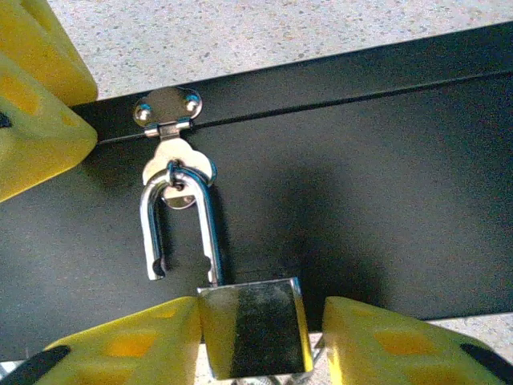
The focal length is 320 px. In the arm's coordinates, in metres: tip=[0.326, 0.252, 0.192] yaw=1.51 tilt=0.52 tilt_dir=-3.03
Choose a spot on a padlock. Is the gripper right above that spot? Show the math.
Padlock: pixel (252, 329)
Spot straight below the gripper: (262, 312)
Error right in the picture ≈ -0.002 m
Error up in the picture ≈ -0.001 m
Picture right, in the arm's axes = (cos(yaw), sin(yaw)) = (cos(1.51), sin(1.51)) = (0.061, 0.998)
Picture up, in the arm's axes = (-sin(yaw), cos(yaw)) = (-0.998, 0.061)
Move = error right × picture right + error up × picture up = -0.002 × (0.061, 0.998) + (-0.001) × (-0.998, 0.061) = (0.001, -0.002) m
Target = tip + move = (0.326, 0.252) + (0.001, -0.002) = (0.327, 0.250) m
Distance to move = √(0.001² + (-0.002)²) = 0.002 m
Lined up (within 0.02 m)? 0.002 < 0.02, so yes
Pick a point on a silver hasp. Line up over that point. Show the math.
Silver hasp: pixel (178, 156)
Spot straight below the gripper: (262, 312)
Error right in the picture ≈ -0.026 m
Error up in the picture ≈ 0.048 m
Picture right, in the arm's axes = (cos(yaw), sin(yaw)) = (cos(1.51), sin(1.51)) = (0.061, 0.998)
Picture up, in the arm's axes = (-sin(yaw), cos(yaw)) = (-0.998, 0.061)
Move = error right × picture right + error up × picture up = -0.026 × (0.061, 0.998) + 0.048 × (-0.998, 0.061) = (-0.049, -0.023) m
Target = tip + move = (0.326, 0.252) + (-0.049, -0.023) = (0.277, 0.229) m
Distance to move = √((-0.049)² + (-0.023)²) = 0.054 m
Lined up to begin with (within 0.02 m)? 0.054 ≥ 0.02, so no
